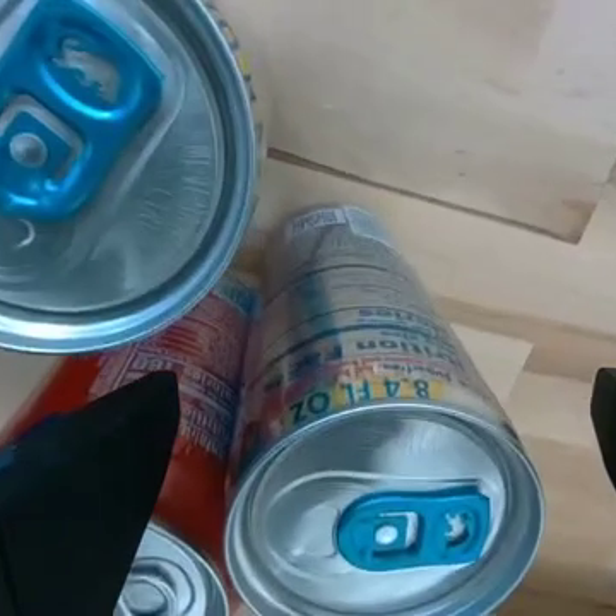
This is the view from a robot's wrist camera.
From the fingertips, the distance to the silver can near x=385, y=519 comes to 2.5 centimetres.
